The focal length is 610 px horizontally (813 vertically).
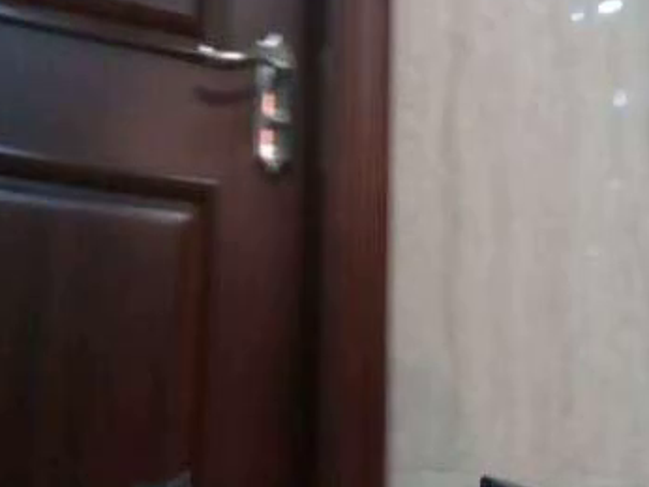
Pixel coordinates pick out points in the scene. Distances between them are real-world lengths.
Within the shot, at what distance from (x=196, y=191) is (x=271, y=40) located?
19.0 centimetres

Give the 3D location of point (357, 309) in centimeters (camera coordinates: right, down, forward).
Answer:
(3.7, 5.7, 68.1)

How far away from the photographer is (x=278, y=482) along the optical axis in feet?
2.390

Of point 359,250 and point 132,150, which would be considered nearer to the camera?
point 359,250

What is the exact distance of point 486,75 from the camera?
2.654 ft

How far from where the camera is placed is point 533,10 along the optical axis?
0.853 metres

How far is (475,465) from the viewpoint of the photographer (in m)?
0.701

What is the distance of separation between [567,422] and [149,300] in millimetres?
525

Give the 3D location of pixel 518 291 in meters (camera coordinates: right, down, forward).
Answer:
(0.242, 0.046, 0.763)

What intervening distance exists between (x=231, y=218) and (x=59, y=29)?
0.275 m

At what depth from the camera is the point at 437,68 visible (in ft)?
2.586

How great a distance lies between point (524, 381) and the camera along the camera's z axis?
0.741 meters

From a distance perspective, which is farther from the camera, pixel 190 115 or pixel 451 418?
pixel 190 115

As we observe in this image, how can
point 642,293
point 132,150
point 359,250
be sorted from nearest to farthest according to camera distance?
1. point 359,250
2. point 132,150
3. point 642,293

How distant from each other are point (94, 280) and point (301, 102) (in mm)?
317

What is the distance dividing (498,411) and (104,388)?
1.528 ft

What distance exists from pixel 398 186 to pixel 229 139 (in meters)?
0.223

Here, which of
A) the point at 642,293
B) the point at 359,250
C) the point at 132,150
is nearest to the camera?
the point at 359,250

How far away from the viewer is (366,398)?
2.171 feet

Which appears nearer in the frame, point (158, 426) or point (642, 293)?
point (158, 426)

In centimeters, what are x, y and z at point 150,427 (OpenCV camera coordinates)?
(-20.4, 16.3, 70.0)

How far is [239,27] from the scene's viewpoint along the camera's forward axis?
824 mm

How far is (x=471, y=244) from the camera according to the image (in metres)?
0.755
